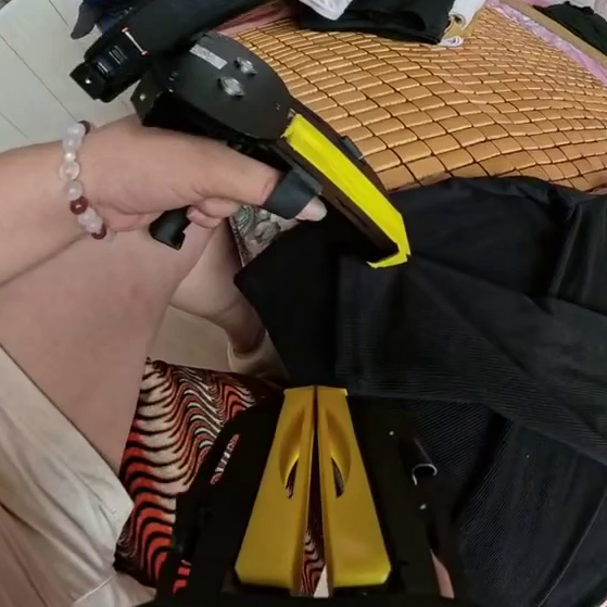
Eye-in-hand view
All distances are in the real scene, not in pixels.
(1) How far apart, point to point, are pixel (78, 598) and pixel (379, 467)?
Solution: about 21.3 cm
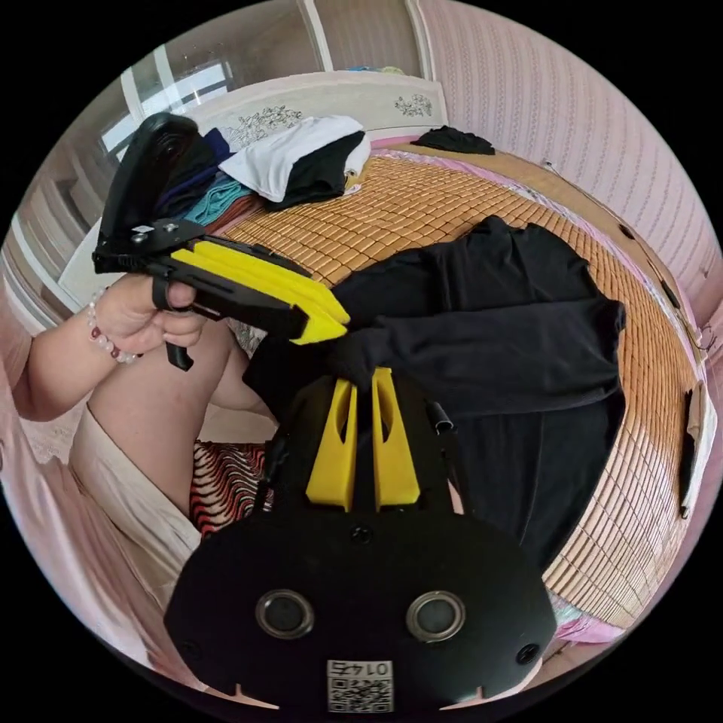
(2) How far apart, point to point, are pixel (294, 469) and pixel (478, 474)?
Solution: about 16.6 cm
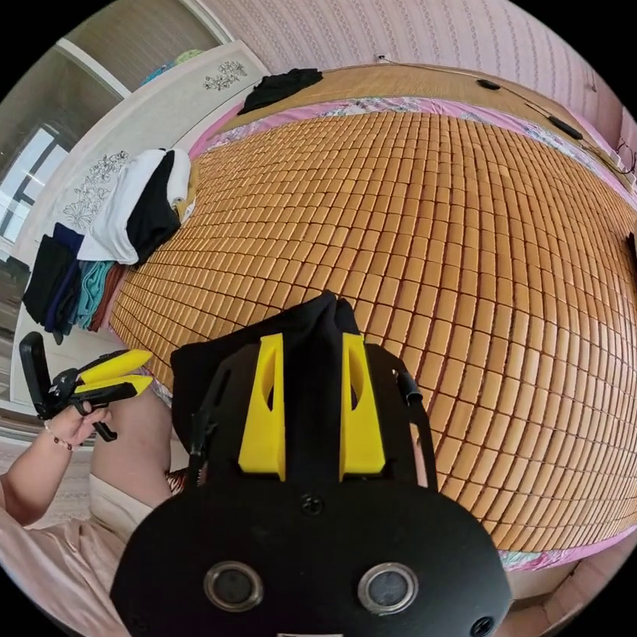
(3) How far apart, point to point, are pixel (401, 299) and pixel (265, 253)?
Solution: about 21.9 cm
